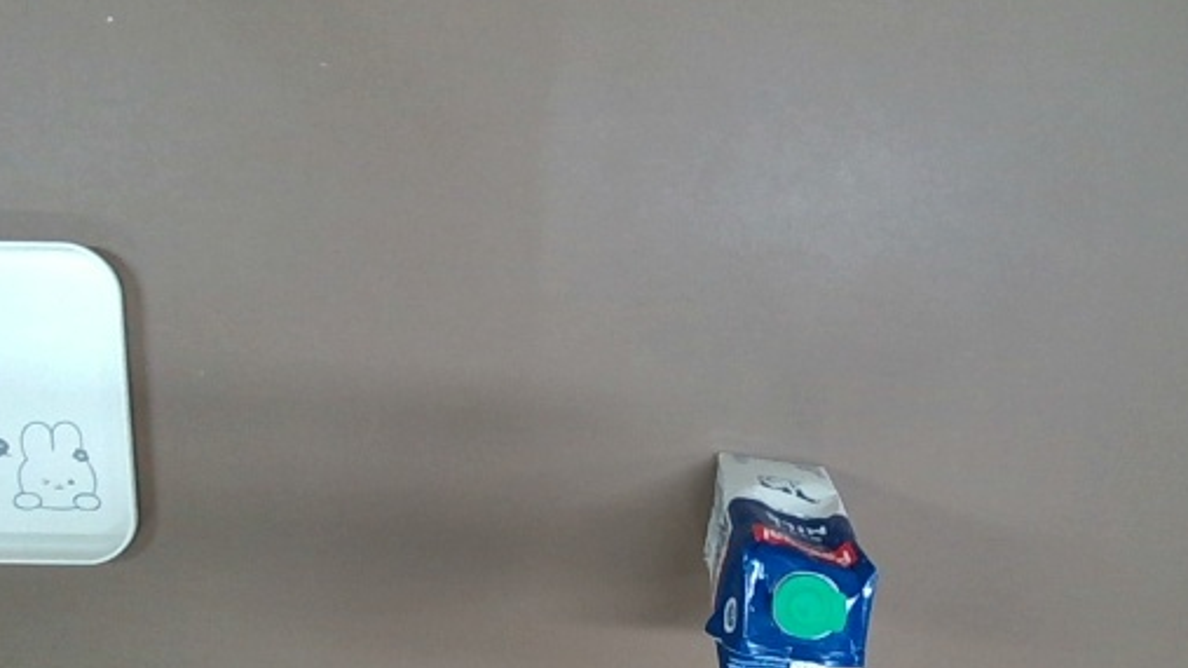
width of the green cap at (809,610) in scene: 1.4 inches.
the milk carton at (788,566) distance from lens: 17.8 inches.
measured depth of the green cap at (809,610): 17.3 inches.
